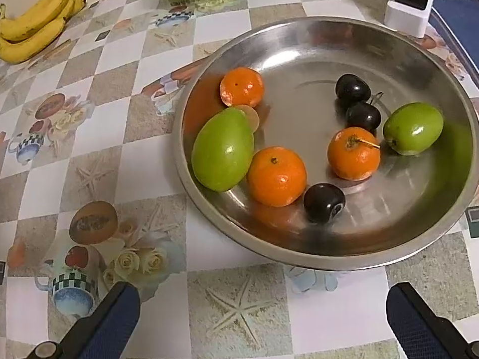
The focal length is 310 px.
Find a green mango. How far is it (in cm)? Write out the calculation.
Pixel: (223, 149)
Edge pixels: (210, 189), (237, 105)
Apparent size = √((237 - 210)² + (189 - 105)²) = 88 px
True size ≈ 5.7 cm
Distance from the camera = focal length × true size / apparent size = 310 × 5.7 / 88 = 20.1 cm
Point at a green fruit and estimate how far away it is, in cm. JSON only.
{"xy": [412, 129], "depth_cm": 19.6}
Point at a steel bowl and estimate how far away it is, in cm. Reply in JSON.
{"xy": [452, 205], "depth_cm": 16.8}
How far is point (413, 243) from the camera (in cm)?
16.2
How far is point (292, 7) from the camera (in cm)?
32.3
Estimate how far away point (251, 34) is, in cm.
25.8
